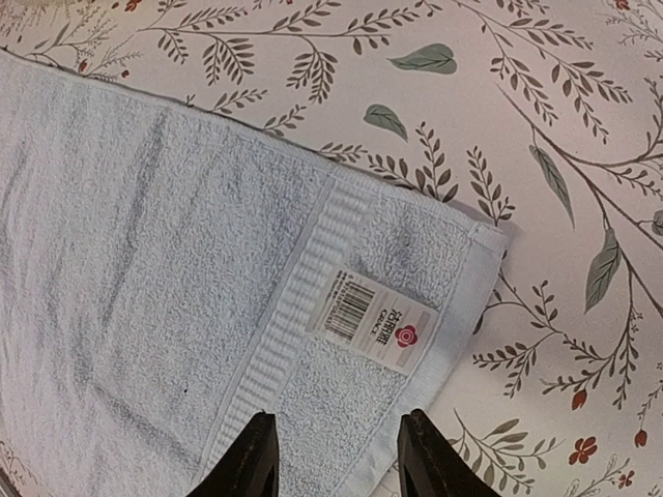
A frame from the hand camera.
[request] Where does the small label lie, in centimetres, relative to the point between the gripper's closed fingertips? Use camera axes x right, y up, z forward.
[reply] (1.3, 2.1, 5.6)
